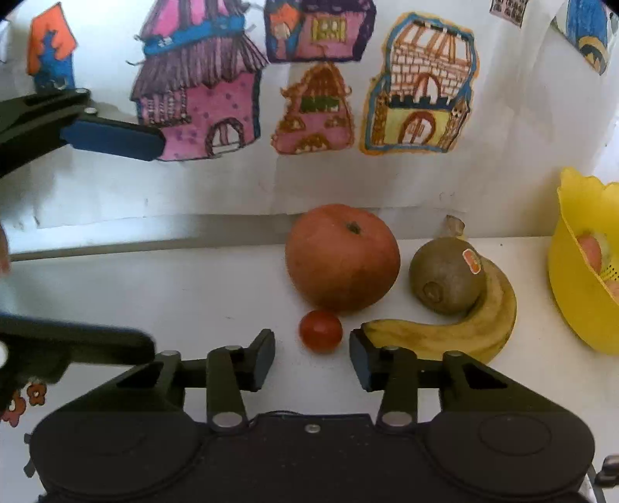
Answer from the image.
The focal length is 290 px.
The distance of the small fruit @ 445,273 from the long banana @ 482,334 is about 4.7 cm.
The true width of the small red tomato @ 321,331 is 2.5 cm.
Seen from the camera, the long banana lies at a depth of 15.5 cm.
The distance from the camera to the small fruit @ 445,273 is 17.6 cm.
